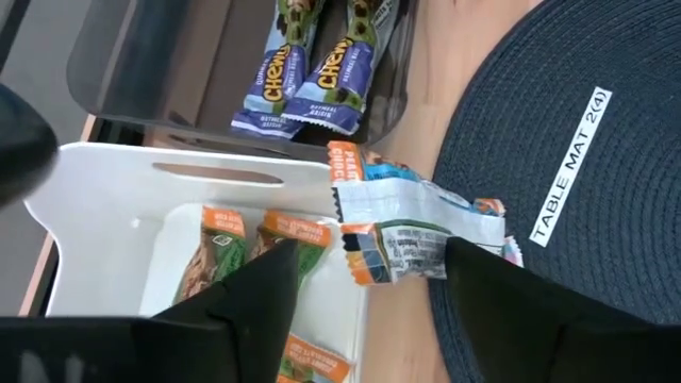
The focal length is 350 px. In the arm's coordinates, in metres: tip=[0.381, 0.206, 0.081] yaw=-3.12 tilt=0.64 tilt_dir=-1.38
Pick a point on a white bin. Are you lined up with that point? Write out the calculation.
White bin: pixel (114, 205)
Going straight down, the gripper lands at: (374, 255)
Gap right in the picture: about -0.121 m
Gap up in the picture: about 0.028 m
Picture right, in the arm's axes = (cos(yaw), sin(yaw)) = (cos(-3.12), sin(-3.12)) = (-1.000, -0.022)
Picture up, in the arm's axes = (-sin(yaw), cos(yaw)) = (0.022, -1.000)
Move = gap right * picture right + gap up * picture up = -0.121 * (-1.000, -0.022) + 0.028 * (0.022, -1.000) = (0.122, -0.025) m
New position = tip + move = (0.381, 0.206) + (0.122, -0.025) = (0.503, 0.181) m
Distance to move = sqrt(0.122^2 + (-0.025)^2) = 0.125 m
Lined up (within 0.02 m)? 0.125 >= 0.02, so no
